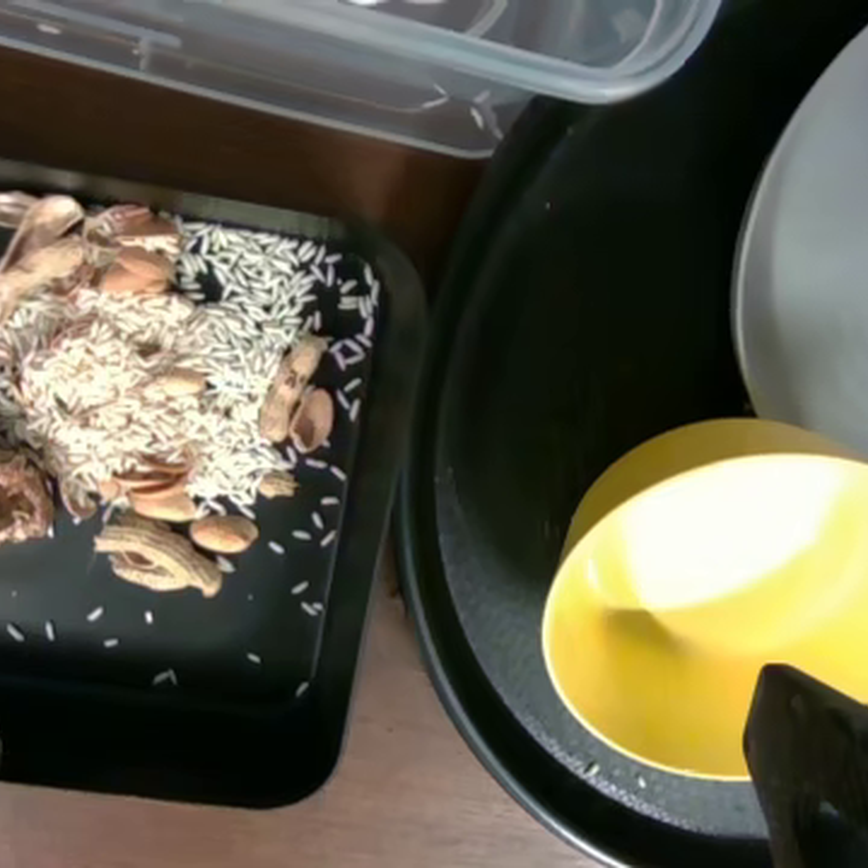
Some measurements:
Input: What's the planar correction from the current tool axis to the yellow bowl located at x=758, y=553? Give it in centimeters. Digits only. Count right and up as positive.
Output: (13.2, -8.3)
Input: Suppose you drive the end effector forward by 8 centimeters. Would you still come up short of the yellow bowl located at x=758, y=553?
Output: yes
